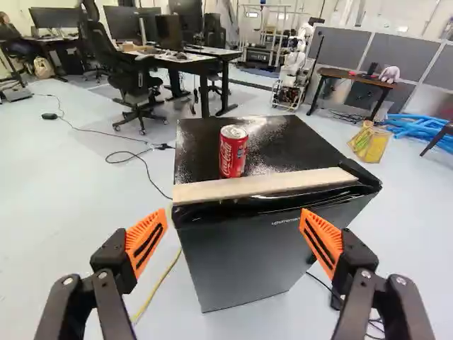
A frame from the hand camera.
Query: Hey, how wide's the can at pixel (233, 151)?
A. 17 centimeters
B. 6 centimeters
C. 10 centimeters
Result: B
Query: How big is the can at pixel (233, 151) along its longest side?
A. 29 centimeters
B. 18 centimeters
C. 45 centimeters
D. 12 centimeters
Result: D
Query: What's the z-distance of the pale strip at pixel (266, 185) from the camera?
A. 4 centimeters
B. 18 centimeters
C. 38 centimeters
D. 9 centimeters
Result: C
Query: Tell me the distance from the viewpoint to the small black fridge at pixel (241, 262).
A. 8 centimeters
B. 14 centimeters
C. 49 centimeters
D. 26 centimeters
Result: C
